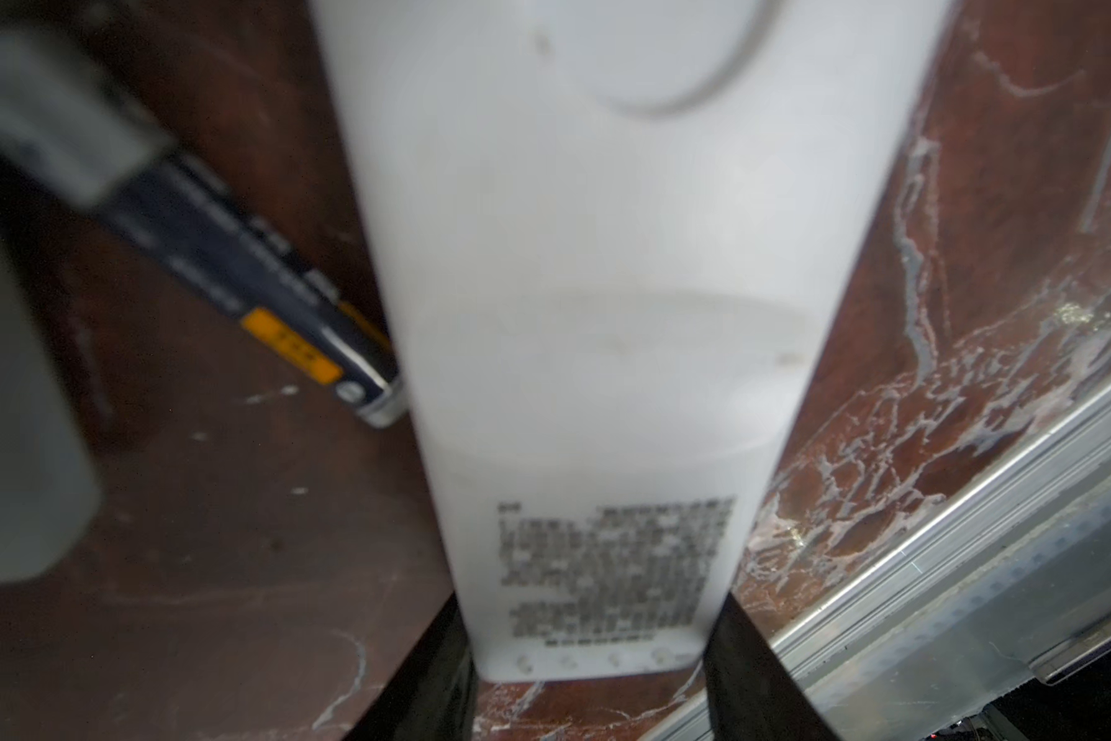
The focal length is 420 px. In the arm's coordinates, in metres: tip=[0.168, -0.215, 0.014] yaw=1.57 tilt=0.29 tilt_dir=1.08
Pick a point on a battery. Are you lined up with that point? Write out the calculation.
Battery: at (271, 298)
Going straight down, the gripper lands at: (590, 609)
Offset right in the picture ≈ -0.034 m
Offset up in the picture ≈ 0.075 m
Picture right, in the arm's axes = (cos(yaw), sin(yaw)) = (cos(1.57), sin(1.57)) = (0.001, 1.000)
Picture up, in the arm's axes = (-sin(yaw), cos(yaw)) = (-1.000, 0.001)
Move = offset right × picture right + offset up × picture up = -0.034 × (0.001, 1.000) + 0.075 × (-1.000, 0.001) = (-0.075, -0.034) m
Target = tip + move = (0.168, -0.215) + (-0.075, -0.034) = (0.093, -0.249) m
Distance to move = √((-0.075)² + (-0.034)²) = 0.082 m
Lined up (within 0.02 m)? 0.082 ≥ 0.02, so no
